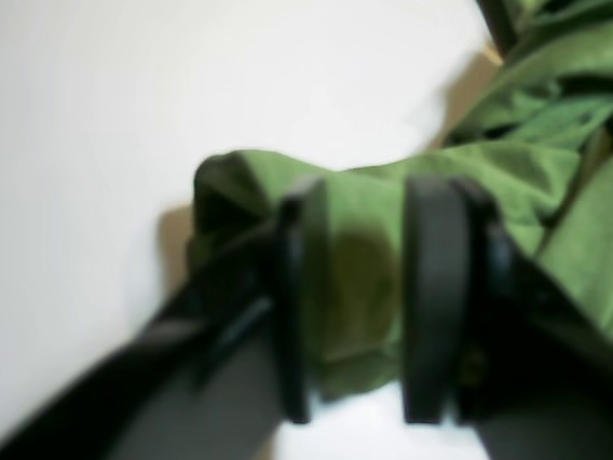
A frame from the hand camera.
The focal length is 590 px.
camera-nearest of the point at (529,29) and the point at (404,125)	The point at (529,29)
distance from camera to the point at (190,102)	0.198 meters
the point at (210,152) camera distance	0.193 meters
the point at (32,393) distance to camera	0.163 meters
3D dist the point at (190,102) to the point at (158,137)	0.016 meters
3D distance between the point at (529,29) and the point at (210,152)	0.107 meters
